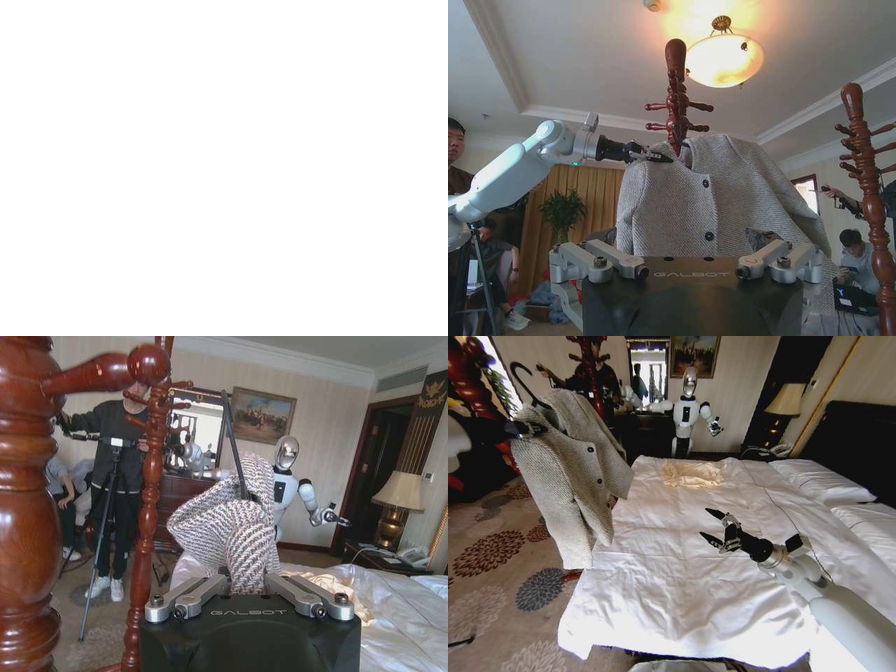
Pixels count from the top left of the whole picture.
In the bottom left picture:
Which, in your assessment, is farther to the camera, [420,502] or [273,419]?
[273,419]

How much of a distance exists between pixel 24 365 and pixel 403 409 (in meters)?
3.82

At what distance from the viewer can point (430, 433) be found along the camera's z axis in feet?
8.30

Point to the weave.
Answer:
(230, 527)

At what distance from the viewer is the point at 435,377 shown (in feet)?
8.36

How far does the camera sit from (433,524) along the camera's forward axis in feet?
7.86

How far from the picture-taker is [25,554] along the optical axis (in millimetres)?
272

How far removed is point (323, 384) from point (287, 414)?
1.910ft

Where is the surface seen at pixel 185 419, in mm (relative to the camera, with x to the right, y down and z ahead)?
(-484, -1065, 3324)

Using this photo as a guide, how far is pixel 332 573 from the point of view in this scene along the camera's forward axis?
186.7 centimetres

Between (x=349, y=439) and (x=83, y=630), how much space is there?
3620 millimetres

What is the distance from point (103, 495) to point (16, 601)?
190.4 cm

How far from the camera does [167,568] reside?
2.85m

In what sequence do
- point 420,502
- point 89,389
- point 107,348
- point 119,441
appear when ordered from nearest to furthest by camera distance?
1. point 89,389
2. point 119,441
3. point 420,502
4. point 107,348

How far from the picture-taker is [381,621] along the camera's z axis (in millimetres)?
1337

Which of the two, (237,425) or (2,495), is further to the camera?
(237,425)

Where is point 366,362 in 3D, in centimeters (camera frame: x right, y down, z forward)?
(168.4, -173.9, 327.8)

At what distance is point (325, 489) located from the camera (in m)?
3.79
